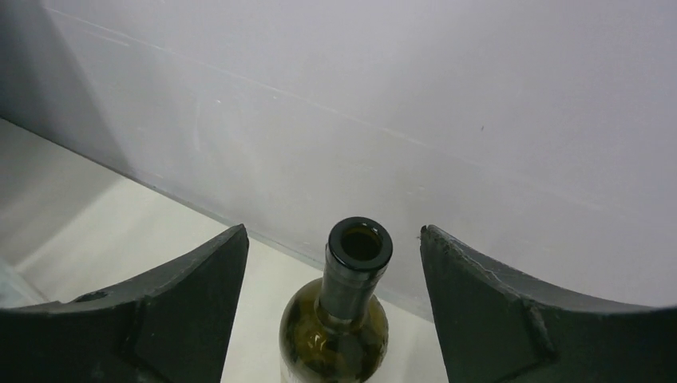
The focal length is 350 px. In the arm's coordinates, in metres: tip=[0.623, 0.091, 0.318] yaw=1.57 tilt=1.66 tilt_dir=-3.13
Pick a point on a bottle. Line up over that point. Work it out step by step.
Bottle: at (334, 322)
Going straight down, the gripper lands at: (331, 238)
Gap right in the image ≈ 0.011 m
Gap up in the image ≈ -0.009 m
Image right, in the arm's axes = (cos(yaw), sin(yaw)) = (cos(1.57), sin(1.57)) = (0.001, 1.000)
Image up, in the arm's axes = (-sin(yaw), cos(yaw)) = (-1.000, 0.001)
Move = gap right · image right + gap up · image up = 0.011 · (0.001, 1.000) + (-0.009) · (-1.000, 0.001) = (0.009, 0.011) m
Target = tip + move = (0.623, 0.091) + (0.009, 0.011) = (0.632, 0.102) m
Distance to move = √(0.009² + 0.011²) = 0.014 m
Lined up to begin with (within 0.02 m)? 0.014 < 0.02, so yes
